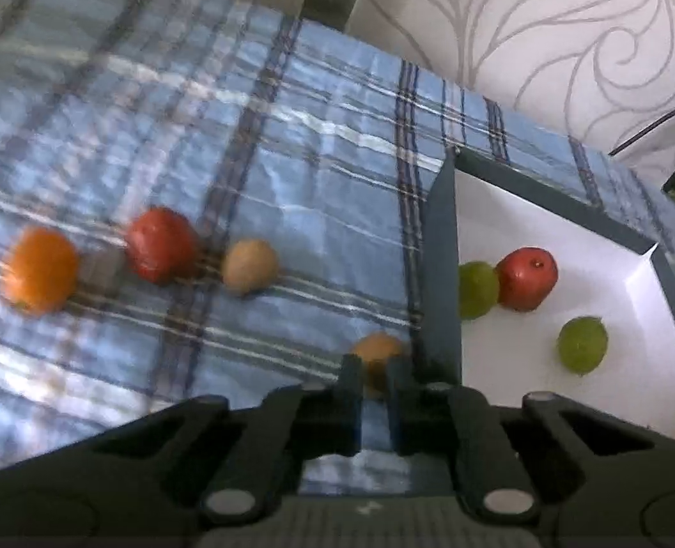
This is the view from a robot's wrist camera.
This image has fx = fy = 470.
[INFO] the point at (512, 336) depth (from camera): 23.2 centimeters
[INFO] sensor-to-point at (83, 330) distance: 16.7 centimeters
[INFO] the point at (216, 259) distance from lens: 20.9 centimeters
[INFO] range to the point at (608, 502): 5.0 centimeters
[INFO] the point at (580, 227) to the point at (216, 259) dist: 22.8 centimeters
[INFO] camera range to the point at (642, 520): 4.5 centimeters
